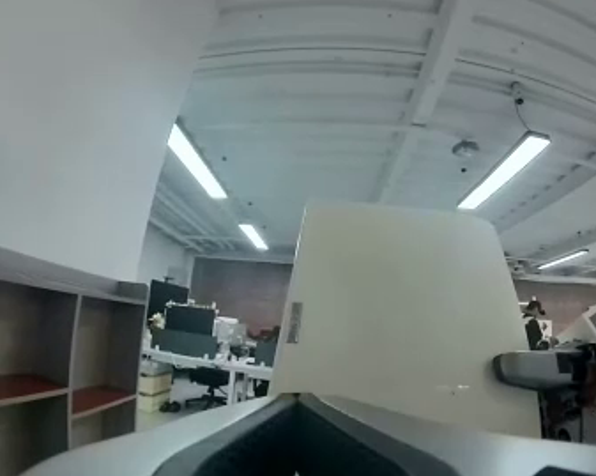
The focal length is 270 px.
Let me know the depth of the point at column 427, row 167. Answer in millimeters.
approx. 2691 millimeters

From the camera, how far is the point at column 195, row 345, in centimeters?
approx. 258.5 centimeters

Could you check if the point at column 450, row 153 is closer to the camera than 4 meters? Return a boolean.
true

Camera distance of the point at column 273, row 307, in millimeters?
approx. 4713 millimeters

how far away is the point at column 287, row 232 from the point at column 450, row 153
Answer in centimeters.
approx. 289.9 centimeters

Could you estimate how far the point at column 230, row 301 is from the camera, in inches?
approx. 187.0 inches

